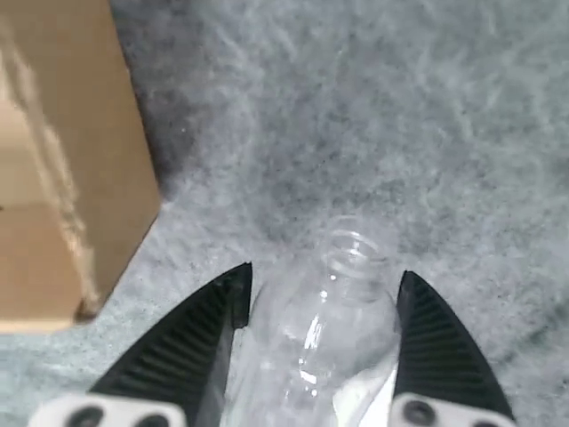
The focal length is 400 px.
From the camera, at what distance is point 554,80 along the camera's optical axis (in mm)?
114

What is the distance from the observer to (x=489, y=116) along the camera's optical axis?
11.8 cm

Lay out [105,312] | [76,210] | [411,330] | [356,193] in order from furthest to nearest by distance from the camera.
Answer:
[105,312] > [356,193] > [411,330] > [76,210]

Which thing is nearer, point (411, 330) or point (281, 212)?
point (411, 330)

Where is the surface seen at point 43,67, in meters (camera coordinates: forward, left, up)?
(0.066, 0.041, 0.024)

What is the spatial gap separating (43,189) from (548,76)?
15.4cm

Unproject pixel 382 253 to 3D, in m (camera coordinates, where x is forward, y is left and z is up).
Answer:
(0.137, -0.031, -0.013)

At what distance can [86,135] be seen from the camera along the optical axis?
0.080m

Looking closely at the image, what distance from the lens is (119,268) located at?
0.302 feet

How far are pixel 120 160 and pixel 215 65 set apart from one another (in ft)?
0.128

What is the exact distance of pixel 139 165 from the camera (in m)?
0.108

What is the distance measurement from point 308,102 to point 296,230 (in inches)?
1.65

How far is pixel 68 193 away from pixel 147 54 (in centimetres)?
5.7

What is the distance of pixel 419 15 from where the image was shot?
108 mm

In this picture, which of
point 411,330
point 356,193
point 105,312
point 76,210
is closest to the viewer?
point 76,210

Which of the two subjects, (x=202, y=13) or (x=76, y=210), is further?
(x=202, y=13)

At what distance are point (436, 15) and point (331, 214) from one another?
0.064m

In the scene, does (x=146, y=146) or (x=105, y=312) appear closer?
(x=146, y=146)

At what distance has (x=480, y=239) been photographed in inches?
5.30

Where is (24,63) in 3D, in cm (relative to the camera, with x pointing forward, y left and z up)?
(6.2, 4.1, 2.3)

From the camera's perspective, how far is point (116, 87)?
0.097 meters

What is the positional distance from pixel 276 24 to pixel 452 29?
0.048 m

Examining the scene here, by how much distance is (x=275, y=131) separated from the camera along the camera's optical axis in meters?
0.120
